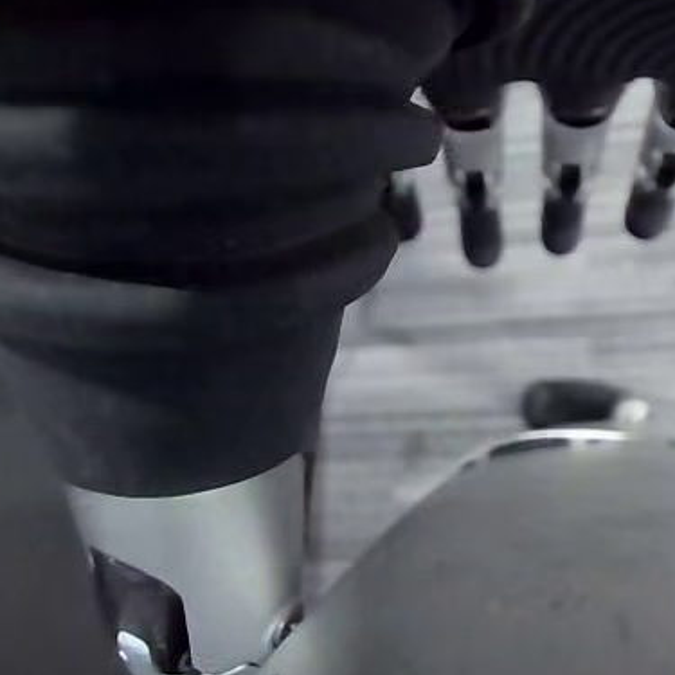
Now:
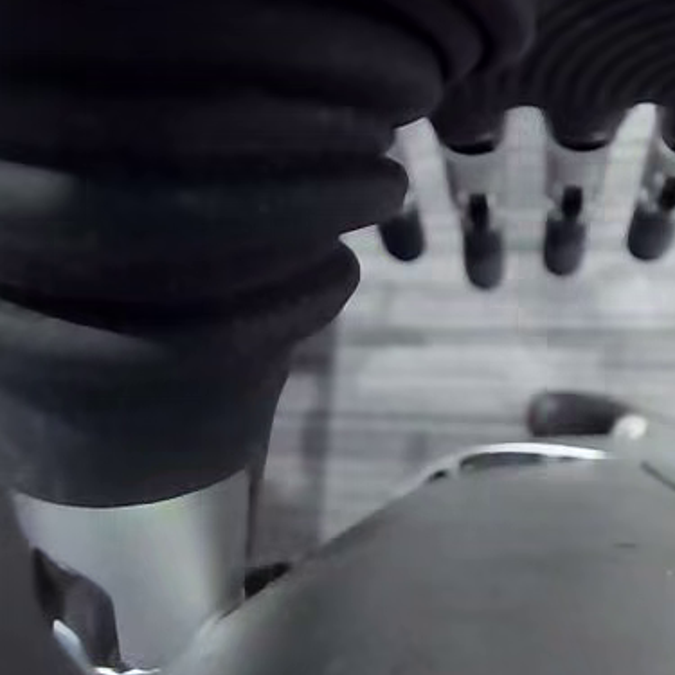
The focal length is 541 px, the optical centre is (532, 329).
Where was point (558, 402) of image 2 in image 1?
[553, 391]
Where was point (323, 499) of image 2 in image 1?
[324, 503]
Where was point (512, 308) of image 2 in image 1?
[502, 301]
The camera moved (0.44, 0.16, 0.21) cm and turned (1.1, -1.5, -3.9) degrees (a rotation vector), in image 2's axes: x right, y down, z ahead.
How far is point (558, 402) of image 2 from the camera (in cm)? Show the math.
Match in image 1: (553, 391)
Lens distortion: small
With the camera's turn undone = (553, 391) rotated by (-1.1, 1.5, 3.9) degrees = (563, 403)
Parallax in x = 563 − 558 = 5 px, too small to triangulate
Depth by eye ≈ 55.5 cm
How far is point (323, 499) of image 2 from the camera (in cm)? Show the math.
Match in image 1: (324, 503)
Lens distortion: small
With the camera's turn undone = (324, 503) rotated by (-1.1, 1.5, 3.9) degrees = (327, 499)
Parallax in x = 327 − 323 = 4 px, too small to triangulate
Depth by eye ≈ 59.8 cm
